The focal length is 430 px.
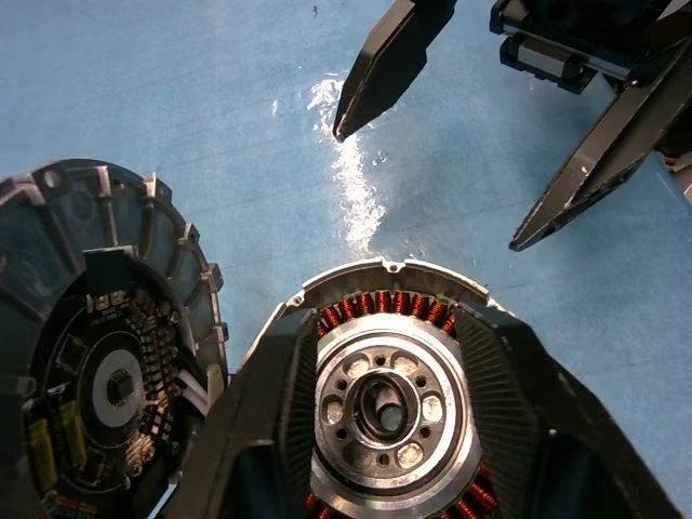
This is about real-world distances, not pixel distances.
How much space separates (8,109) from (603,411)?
1.129 feet

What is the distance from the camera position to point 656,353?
148mm

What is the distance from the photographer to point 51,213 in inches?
2.74

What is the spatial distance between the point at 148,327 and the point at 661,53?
0.158 metres

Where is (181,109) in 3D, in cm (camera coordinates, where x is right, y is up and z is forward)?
(-9.3, 8.7, 23.8)

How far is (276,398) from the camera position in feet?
0.241

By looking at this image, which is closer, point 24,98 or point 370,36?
point 370,36

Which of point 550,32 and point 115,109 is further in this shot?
point 115,109

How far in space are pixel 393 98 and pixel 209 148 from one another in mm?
105

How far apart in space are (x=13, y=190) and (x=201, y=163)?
0.530 ft

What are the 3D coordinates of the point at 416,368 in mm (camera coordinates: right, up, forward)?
(21, -32, 130)

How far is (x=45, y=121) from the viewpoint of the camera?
0.253 meters

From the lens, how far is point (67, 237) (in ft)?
0.241

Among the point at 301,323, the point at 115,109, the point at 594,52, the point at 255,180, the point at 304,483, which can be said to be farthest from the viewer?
the point at 115,109

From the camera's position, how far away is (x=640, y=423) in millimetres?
140

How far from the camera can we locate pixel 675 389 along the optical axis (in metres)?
0.142

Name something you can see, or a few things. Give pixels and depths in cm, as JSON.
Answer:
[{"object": "spoked rotor", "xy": [396, 341], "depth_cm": 13.2}]

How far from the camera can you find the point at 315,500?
0.121 meters
